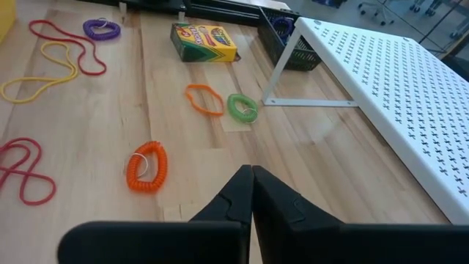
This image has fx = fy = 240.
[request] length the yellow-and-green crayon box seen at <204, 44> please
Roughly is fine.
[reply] approx. 10 cm
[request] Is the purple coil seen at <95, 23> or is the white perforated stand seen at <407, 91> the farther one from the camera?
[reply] the purple coil
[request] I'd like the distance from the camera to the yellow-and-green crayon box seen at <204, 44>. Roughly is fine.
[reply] approx. 39 cm
